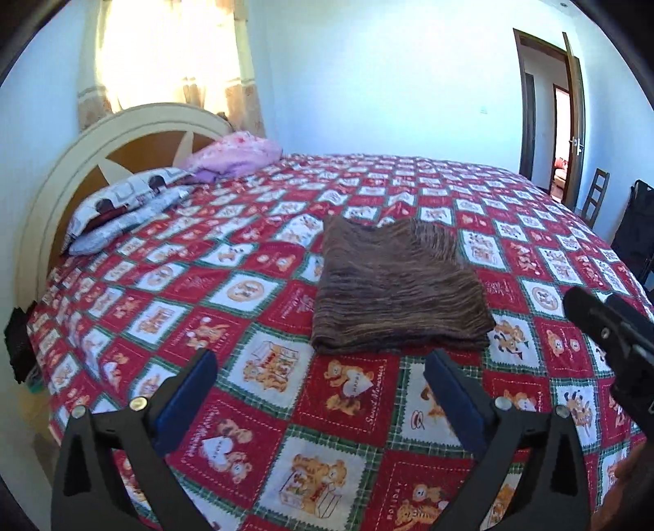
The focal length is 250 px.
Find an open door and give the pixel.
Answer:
(576, 114)

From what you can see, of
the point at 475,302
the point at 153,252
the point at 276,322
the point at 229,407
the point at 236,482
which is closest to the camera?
the point at 236,482

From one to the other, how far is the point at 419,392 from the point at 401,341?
2.27 inches

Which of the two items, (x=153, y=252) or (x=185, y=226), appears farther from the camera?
(x=185, y=226)

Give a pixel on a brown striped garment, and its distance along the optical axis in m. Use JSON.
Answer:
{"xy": [399, 286], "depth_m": 0.289}

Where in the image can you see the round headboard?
[61,180]

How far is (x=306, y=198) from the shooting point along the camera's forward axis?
2.229 ft

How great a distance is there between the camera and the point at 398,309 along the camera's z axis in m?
0.265

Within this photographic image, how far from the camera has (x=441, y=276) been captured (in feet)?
0.925

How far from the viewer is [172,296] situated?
34.1cm

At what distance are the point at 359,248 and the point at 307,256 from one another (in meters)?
0.099

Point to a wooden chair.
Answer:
(595, 196)

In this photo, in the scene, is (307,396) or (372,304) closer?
(307,396)

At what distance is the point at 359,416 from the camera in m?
0.195

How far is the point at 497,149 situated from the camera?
1.698m

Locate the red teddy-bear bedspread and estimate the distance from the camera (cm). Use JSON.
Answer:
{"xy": [254, 409], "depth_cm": 20.3}

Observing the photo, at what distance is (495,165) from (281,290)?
8.301 feet

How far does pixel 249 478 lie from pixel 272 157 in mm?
1484

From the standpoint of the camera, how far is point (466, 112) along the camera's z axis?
163.3 cm

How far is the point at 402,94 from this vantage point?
1.756 metres

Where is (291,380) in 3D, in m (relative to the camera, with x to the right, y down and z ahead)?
(-0.027, 0.099, 0.228)

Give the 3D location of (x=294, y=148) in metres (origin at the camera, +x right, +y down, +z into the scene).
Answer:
(-0.269, -1.367, 2.375)
